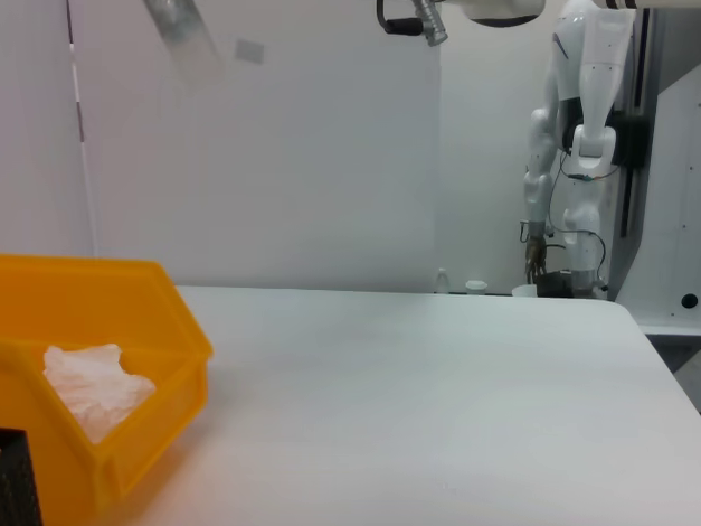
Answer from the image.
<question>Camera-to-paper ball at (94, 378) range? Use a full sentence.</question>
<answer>From where the picture was taken, the paper ball at (94, 378) is about 42.7cm away.</answer>
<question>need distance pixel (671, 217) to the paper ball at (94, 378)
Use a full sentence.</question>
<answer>The paper ball at (94, 378) lies at a distance from pixel (671, 217) of about 185.1cm.</answer>
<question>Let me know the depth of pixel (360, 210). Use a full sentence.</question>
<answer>Along the camera's viewing axis, pixel (360, 210) is 76.5cm out.</answer>
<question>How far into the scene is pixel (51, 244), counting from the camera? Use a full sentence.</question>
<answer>Pixel (51, 244) sits 73.1cm from the camera.</answer>
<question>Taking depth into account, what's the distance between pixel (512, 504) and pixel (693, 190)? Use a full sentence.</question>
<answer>The 3D distance between pixel (512, 504) and pixel (693, 190) comes to 176.4cm.</answer>
